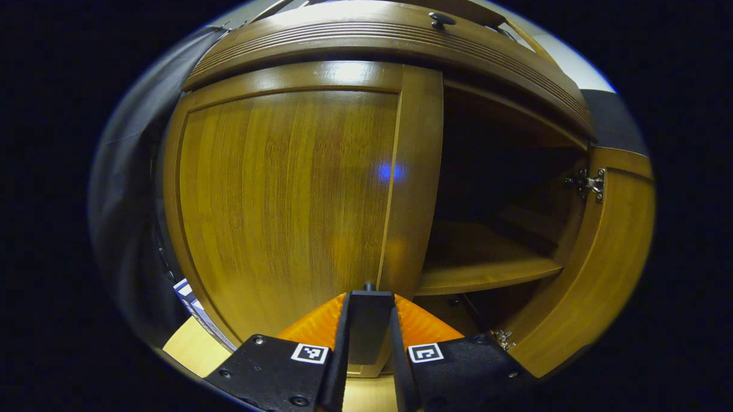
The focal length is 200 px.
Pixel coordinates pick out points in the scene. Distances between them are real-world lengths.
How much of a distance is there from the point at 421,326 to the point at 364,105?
16.0cm

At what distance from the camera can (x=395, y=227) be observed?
134mm

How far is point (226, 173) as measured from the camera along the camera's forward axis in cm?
11.9

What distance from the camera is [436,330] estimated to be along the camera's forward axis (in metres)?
0.08

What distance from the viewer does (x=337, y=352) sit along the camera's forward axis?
0.06 m

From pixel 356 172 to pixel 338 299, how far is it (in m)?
0.11

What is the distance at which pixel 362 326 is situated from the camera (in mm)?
117

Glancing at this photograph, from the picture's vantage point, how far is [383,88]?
10.8cm

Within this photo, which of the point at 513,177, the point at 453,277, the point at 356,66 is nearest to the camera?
the point at 356,66

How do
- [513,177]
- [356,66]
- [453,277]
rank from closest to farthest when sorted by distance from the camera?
[356,66] < [453,277] < [513,177]

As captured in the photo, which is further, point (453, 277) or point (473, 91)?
point (453, 277)

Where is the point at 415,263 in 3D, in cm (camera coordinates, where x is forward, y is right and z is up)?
(14.3, 3.9, -5.2)

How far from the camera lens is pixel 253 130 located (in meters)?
0.11

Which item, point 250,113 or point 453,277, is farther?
point 453,277

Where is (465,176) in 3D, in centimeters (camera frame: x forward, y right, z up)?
(39.4, 22.6, 7.7)

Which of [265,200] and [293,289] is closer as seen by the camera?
[265,200]

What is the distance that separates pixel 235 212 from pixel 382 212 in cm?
11.6

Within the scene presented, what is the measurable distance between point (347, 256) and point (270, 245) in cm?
6.3

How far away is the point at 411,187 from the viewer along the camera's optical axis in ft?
0.42

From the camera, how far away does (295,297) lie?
151 millimetres

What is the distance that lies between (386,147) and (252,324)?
26.9 cm

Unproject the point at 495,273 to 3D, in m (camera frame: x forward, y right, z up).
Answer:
(0.179, 0.155, -0.091)

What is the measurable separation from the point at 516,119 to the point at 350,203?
0.21m
